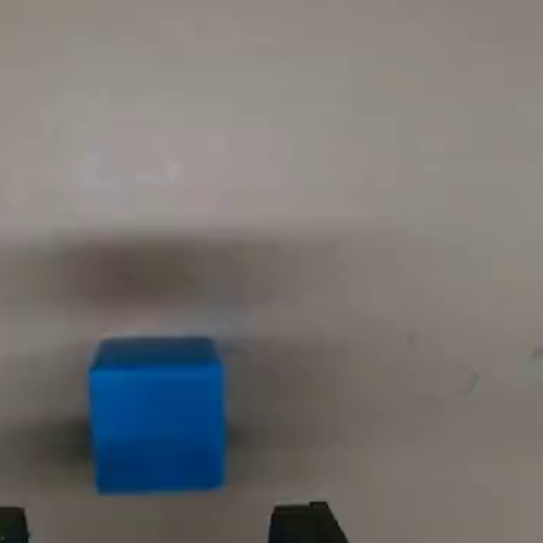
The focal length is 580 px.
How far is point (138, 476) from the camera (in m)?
0.21
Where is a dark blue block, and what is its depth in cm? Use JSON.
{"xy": [158, 413], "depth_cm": 20.8}
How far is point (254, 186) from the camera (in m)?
0.24
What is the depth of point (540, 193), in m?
0.25
